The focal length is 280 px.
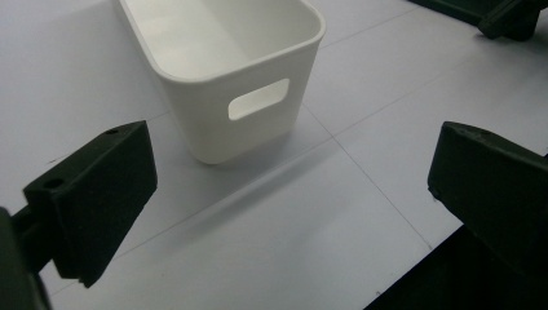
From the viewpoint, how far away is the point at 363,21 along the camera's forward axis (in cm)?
31.7

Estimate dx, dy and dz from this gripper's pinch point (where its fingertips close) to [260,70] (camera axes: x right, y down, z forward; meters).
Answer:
(-0.012, -0.039, 0.035)

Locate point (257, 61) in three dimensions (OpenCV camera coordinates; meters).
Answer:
(-0.008, -0.046, 0.137)

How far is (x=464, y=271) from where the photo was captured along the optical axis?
0.597 feet

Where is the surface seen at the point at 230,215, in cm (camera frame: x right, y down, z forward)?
(-3.0, 4.1, 19.3)

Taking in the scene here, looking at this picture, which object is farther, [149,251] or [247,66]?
[149,251]

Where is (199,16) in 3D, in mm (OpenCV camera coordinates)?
(-80, -150, 301)

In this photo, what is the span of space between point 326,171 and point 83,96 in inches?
8.44

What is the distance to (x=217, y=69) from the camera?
263 millimetres

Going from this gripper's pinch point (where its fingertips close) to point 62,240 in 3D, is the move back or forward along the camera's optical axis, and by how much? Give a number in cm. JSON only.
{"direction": "back", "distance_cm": 5.0}

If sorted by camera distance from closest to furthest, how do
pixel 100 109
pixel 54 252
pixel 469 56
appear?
pixel 54 252
pixel 100 109
pixel 469 56

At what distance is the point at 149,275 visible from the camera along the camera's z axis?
0.558 ft

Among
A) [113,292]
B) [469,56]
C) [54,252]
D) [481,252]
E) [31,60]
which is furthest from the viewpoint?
[469,56]

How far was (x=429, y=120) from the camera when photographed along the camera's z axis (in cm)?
24.7

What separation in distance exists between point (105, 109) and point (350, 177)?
208mm

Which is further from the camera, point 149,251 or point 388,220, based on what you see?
point 388,220

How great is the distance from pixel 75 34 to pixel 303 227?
0.29m

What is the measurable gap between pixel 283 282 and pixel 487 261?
13.8 centimetres

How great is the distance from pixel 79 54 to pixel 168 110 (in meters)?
0.12

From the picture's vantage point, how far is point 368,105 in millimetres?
252

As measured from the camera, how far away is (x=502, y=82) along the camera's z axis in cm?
27.8

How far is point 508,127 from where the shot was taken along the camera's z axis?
0.25 m

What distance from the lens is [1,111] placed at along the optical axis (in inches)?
8.87

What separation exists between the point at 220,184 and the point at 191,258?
0.177 feet

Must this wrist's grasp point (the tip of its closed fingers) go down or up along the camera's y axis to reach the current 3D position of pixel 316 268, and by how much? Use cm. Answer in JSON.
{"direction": "down", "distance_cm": 7.7}

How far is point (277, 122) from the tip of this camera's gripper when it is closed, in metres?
0.10

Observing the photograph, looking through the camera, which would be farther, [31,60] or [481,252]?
[31,60]
